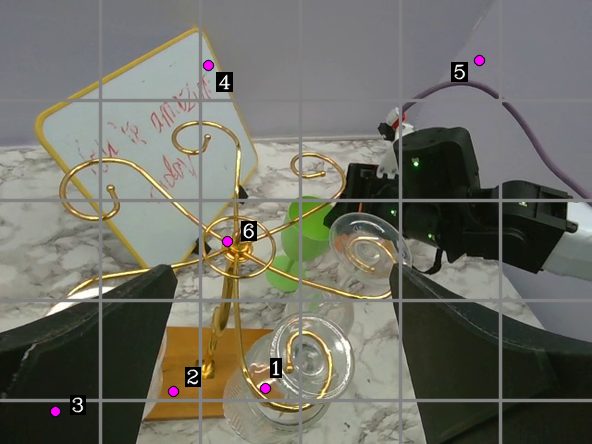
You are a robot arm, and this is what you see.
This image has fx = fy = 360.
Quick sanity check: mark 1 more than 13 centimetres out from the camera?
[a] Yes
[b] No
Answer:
a
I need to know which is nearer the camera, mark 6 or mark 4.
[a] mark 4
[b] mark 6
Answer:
b
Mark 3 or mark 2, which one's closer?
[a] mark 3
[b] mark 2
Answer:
a
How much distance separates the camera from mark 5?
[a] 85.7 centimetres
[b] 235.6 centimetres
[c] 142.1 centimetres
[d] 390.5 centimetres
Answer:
a
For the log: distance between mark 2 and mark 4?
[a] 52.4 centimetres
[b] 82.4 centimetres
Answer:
a
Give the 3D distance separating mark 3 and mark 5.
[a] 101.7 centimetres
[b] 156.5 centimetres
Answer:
a
